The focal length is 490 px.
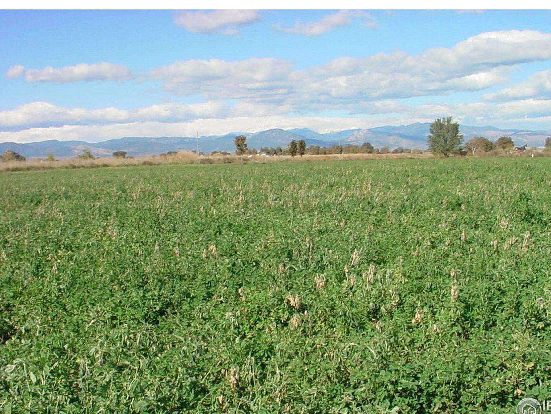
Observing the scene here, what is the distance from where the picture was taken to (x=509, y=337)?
588cm

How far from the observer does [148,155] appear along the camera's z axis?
226 feet

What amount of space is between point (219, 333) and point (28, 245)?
702 cm

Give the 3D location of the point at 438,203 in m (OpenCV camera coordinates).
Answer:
(5.04, -0.11, 15.04)

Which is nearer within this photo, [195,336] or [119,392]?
[119,392]

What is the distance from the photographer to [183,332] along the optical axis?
645 cm

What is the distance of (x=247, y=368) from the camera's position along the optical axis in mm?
5327

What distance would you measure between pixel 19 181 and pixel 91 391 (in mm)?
31174

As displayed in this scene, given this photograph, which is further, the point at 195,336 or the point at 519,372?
the point at 195,336

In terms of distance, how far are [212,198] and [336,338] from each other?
12.2 meters

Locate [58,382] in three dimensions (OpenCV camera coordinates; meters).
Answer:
(-2.28, 1.84, 5.22)

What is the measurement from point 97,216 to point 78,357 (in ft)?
29.7

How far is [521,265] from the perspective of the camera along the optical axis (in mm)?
8252

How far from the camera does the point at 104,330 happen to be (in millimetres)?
6551

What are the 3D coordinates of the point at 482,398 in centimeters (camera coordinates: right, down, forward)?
(201, 187, 469)

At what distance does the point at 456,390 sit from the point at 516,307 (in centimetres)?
238

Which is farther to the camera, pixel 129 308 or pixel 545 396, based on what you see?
pixel 129 308

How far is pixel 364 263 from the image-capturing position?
29.1 ft

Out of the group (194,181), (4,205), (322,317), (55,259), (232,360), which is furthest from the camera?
(194,181)

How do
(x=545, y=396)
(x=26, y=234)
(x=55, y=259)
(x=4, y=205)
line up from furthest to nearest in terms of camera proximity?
(x=4, y=205)
(x=26, y=234)
(x=55, y=259)
(x=545, y=396)

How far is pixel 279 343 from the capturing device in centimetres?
599

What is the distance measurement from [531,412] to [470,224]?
8.06 metres

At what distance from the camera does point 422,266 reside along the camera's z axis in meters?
8.40
